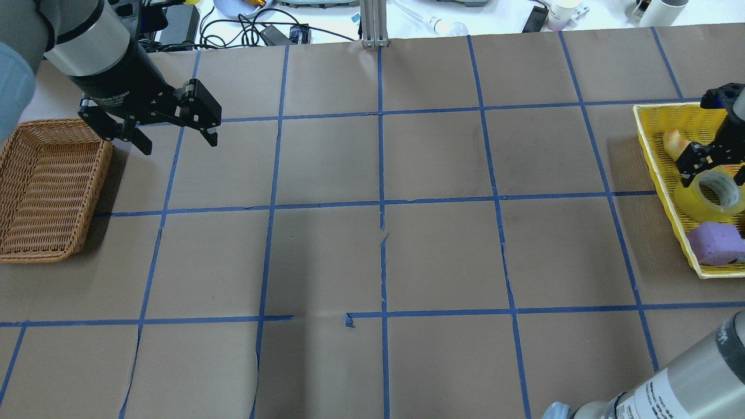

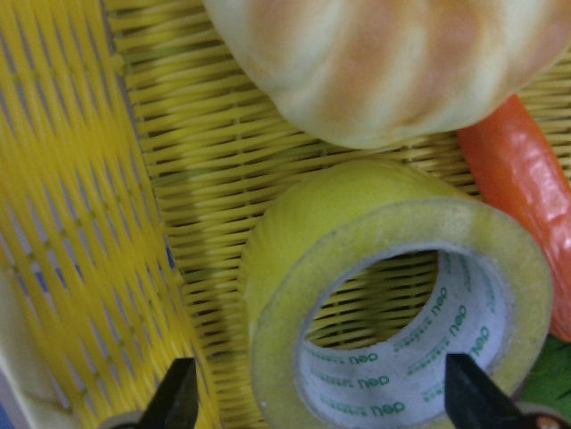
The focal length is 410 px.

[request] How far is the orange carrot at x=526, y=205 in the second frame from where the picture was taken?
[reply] 158 mm
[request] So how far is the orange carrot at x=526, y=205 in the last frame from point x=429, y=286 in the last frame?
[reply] 59 mm
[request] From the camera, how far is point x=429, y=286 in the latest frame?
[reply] 196 mm
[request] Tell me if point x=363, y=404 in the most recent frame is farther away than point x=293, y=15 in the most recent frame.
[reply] yes
